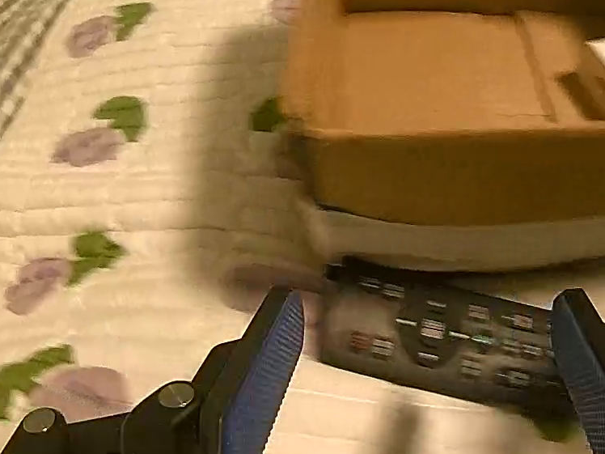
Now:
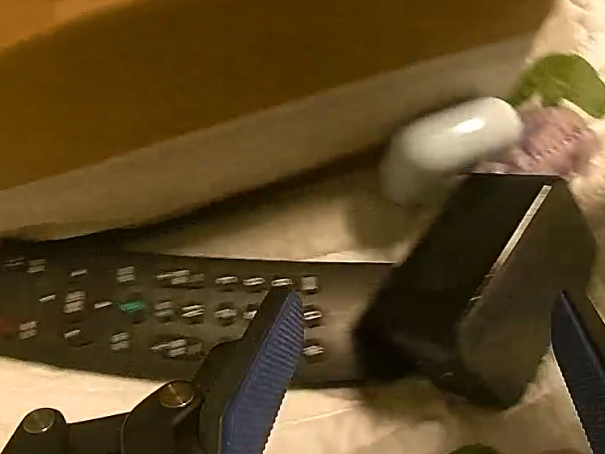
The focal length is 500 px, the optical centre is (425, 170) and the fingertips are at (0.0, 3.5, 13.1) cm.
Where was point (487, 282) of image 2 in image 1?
out of view
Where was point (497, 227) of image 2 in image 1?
out of view
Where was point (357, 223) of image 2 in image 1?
out of view
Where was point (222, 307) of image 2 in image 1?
[549, 349]
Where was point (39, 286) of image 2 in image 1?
[393, 309]
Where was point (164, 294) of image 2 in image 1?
[508, 333]
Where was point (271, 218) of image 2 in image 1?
[573, 283]
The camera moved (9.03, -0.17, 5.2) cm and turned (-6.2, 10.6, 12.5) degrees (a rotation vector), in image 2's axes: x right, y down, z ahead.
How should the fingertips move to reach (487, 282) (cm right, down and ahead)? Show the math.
In image 1: out of view, so can't triangulate
Estimated depth: about 12.9 cm
Right of the camera = (x - centre x) * depth / focal length = (487 - 425) * 12.9 / 500 = 1.6 cm
Down from the camera = (y - centre y) * depth / focal length = (282 - 170) * 12.9 / 500 = 2.9 cm
Offset = (right, down, depth) - fingertips = (1.6, 2.9, 12.9) - (0.0, 3.5, 13.1) = (1.6, -0.6, -0.2) cm
Would the fingertips close on that exact spot? yes
